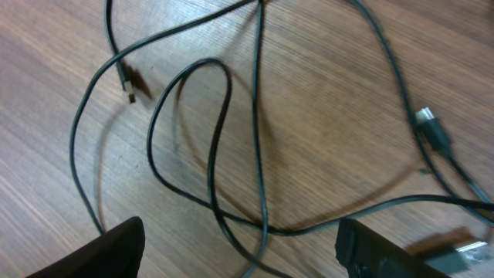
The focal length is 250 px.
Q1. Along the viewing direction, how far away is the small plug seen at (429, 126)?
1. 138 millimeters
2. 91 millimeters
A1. 1

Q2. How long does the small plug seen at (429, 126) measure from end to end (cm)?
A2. 3.0 centimeters

